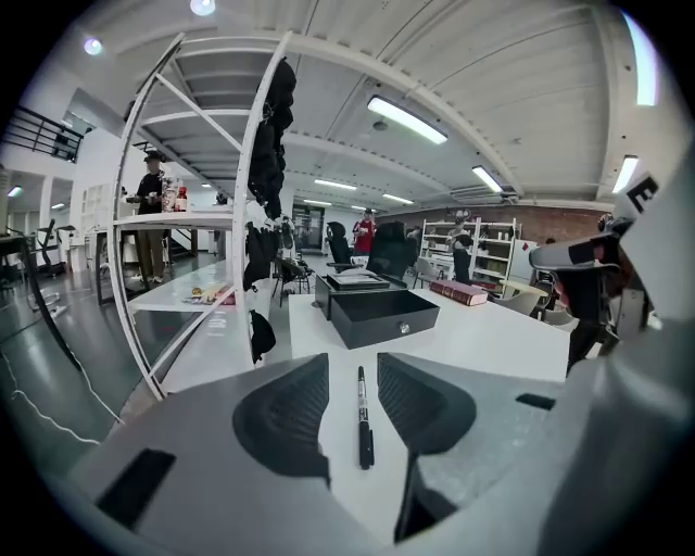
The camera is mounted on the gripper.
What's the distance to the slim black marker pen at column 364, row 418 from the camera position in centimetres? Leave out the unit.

14.4

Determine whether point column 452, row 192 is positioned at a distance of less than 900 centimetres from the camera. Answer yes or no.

yes

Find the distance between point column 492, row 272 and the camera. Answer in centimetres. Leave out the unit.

325.7

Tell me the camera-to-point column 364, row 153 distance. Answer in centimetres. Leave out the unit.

292.9

